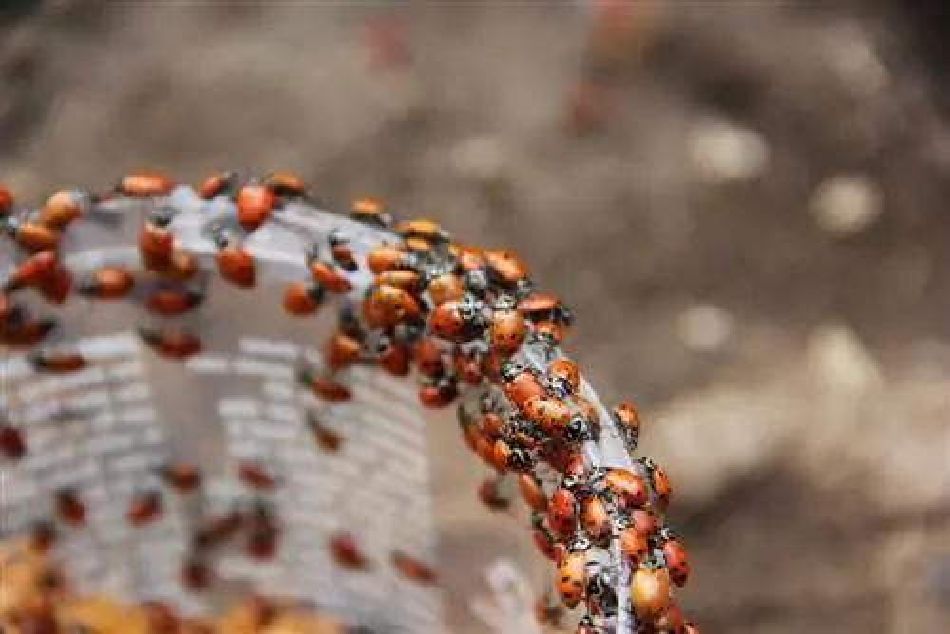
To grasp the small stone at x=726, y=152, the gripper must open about 1.3 centimetres.
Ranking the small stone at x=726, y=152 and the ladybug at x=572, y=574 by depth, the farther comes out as the small stone.
